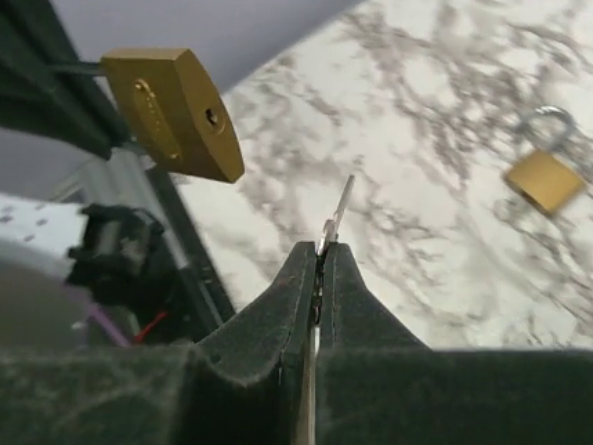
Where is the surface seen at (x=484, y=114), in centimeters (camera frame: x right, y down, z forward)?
(22.5, -13.0, 62.5)

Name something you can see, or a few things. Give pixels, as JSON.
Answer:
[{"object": "key", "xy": [340, 206]}]

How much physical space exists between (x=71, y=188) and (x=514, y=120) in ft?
2.085

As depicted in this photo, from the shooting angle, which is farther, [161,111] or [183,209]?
[183,209]

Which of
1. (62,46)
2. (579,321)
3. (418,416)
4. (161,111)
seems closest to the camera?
(418,416)

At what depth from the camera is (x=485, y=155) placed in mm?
597

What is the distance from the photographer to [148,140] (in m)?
0.226

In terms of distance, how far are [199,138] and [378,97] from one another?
1.740 ft

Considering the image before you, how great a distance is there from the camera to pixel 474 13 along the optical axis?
2.331 feet

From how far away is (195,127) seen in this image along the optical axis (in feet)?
0.670

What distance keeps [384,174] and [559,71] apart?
0.804 ft

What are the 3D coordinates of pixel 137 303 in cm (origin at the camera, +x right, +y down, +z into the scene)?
(-17.6, 8.9, 63.0)

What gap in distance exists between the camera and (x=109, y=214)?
57.1cm

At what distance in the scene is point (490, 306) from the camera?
0.517 metres

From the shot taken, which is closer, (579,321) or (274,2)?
(579,321)

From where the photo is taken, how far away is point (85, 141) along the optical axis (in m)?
0.265

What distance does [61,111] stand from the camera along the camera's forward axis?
0.254 metres

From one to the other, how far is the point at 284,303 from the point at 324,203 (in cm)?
55.2
